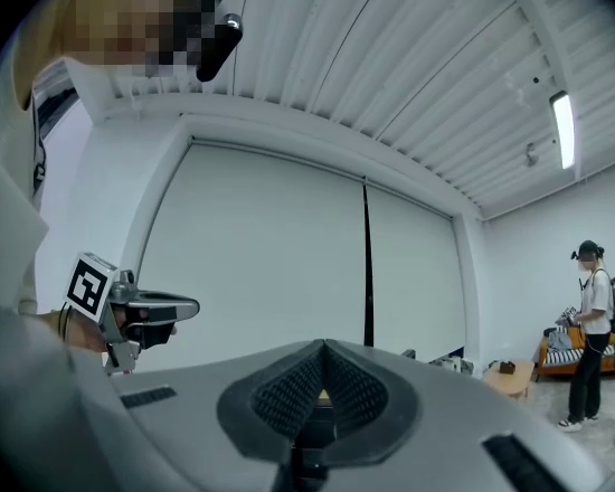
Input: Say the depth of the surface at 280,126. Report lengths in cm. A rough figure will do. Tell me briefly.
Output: The camera sees the surface at 280,126 at a depth of 137 cm.
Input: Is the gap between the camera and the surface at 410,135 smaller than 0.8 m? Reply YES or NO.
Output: NO
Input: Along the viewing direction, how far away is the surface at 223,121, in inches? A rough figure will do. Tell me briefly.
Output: Measured from the camera, the surface at 223,121 is 49 in away.
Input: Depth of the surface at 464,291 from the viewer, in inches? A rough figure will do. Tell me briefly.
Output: The distance from the camera to the surface at 464,291 is 72 in.
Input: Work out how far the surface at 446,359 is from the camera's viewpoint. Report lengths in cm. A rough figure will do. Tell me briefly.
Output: From the viewpoint of this photo, the surface at 446,359 is 125 cm away.
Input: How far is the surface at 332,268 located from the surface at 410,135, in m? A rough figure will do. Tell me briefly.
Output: The surface at 410,135 lies at a distance from the surface at 332,268 of about 1.65 m.
